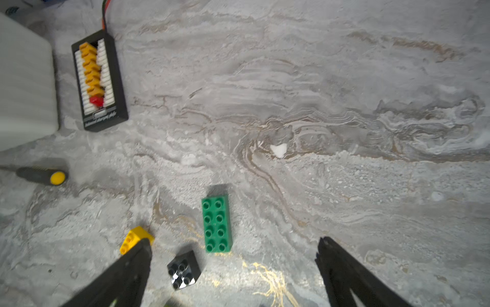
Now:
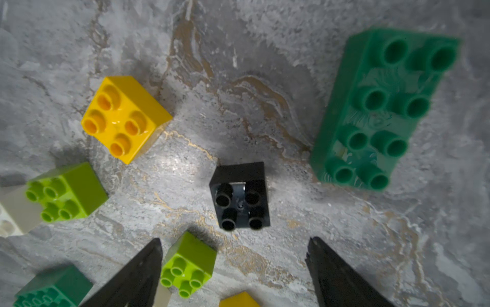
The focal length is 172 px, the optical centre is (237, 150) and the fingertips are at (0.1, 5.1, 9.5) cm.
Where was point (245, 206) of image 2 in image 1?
[182, 273]
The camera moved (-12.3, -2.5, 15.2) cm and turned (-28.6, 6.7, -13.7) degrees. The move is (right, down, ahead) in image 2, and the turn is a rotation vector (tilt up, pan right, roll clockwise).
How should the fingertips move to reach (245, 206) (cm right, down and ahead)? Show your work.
In image 1: (182, 273)
Lens distortion: small
Without the rotation = (182, 273) rotated by (28.6, -6.7, 13.7) degrees = (155, 159)
Shift in x = 155 - 245 = -90 px
Pixels from centre = 155 - 237 = -82 px
Depth = (focal length * move right - pixels from centre * move ahead) / shift = (172 * (-12.3) - (-82) * 15.2) / (-90) = (-2115.6 - (-1246.4)) / (-90) = -869.2 / (-90) = 9.7 cm
Right of the camera ≈ 0.5 cm
Down from the camera ≈ 2.9 cm
Offset = (right, down, depth) - fingertips = (0.5, 2.9, 9.7) - (0.1, 5.1, 9.5) = (0.4, -2.2, 0.2) cm
Between the fingers? no
